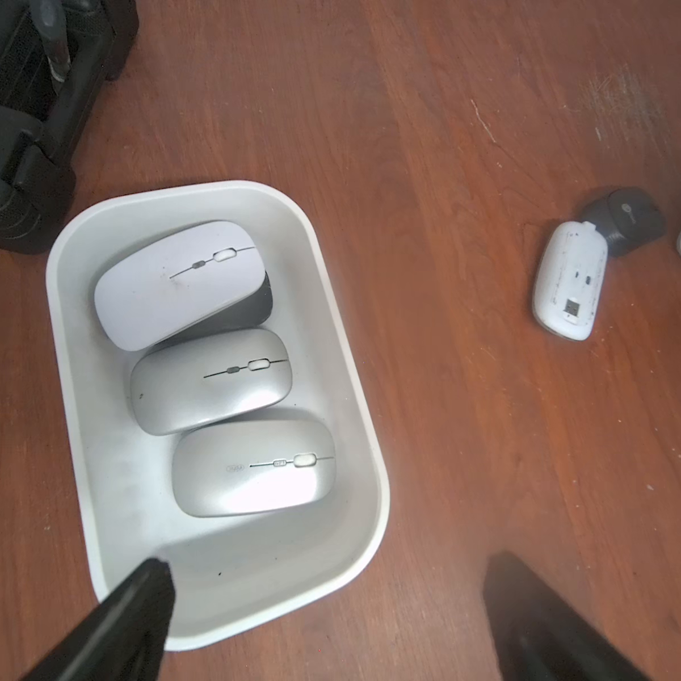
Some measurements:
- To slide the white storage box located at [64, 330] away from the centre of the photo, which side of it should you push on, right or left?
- Right
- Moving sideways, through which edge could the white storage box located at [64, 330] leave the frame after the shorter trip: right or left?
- Left
